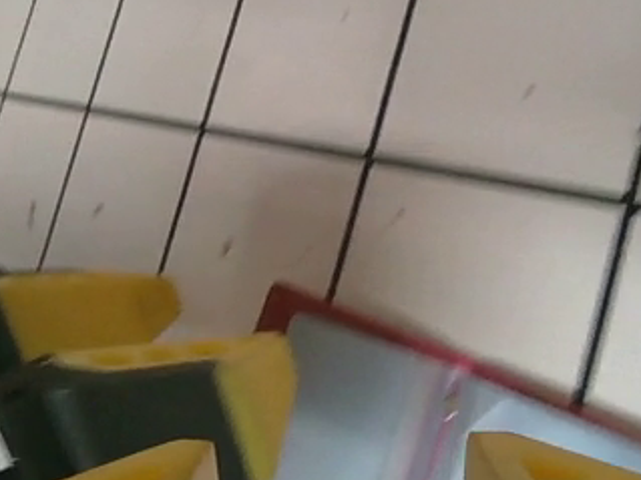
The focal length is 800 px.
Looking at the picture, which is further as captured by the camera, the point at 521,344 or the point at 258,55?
the point at 258,55

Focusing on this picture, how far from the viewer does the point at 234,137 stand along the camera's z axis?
34.8cm

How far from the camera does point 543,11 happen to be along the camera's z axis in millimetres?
260

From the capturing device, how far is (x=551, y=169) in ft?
0.817

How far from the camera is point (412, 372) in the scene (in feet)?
0.880

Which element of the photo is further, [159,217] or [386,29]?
[159,217]

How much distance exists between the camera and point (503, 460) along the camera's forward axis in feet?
0.267

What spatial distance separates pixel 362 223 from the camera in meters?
0.293

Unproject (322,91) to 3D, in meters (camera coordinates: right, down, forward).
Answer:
(0.001, -0.061, 0.319)

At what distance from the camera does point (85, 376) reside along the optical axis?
17.4 cm

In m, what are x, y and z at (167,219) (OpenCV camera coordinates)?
(-0.070, -0.010, 0.366)

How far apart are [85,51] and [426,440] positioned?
11.84 inches

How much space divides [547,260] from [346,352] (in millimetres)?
81

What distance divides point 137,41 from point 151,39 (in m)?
0.012

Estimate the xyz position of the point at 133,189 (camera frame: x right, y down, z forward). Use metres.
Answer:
(-0.091, -0.025, 0.388)

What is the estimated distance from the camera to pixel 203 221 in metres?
0.351

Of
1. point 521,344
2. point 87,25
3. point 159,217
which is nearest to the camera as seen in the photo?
point 521,344

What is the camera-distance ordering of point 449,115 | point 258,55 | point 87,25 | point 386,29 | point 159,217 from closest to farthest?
point 449,115, point 386,29, point 258,55, point 159,217, point 87,25

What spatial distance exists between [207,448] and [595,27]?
208mm

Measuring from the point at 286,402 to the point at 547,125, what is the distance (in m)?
0.121

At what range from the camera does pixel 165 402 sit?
0.175 meters

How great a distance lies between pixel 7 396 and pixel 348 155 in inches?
6.61
